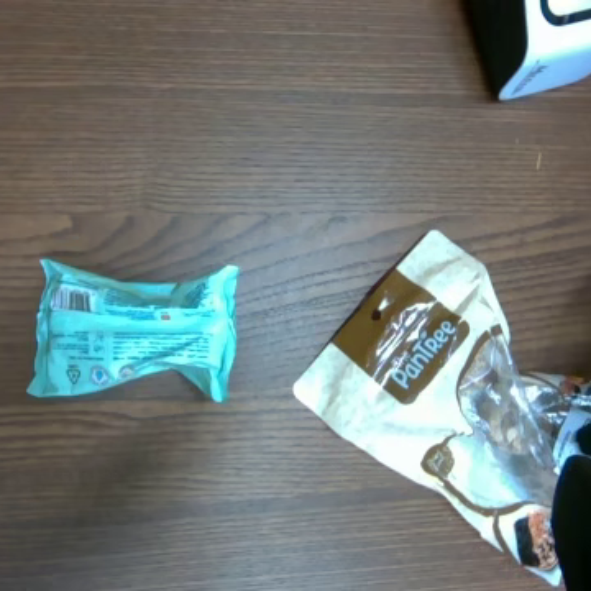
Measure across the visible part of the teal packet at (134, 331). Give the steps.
Physical size ≈ 12.3 cm
Opposite edges: (37, 328), (235, 335)
Size in pixels = √((235 - 37)² + (335 - 328)²) = 198 px
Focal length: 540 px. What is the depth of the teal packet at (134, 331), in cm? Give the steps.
Depth = focal length · physical size / size in pixels = 540 · 12.3 / 198 = 33.5 cm
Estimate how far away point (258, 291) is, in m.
0.37
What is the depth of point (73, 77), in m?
0.36
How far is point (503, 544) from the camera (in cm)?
37.7
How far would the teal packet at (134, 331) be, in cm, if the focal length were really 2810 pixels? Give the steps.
Depth = focal length · physical size / size in pixels = 2810 · 12.3 / 198 = 174.6 cm
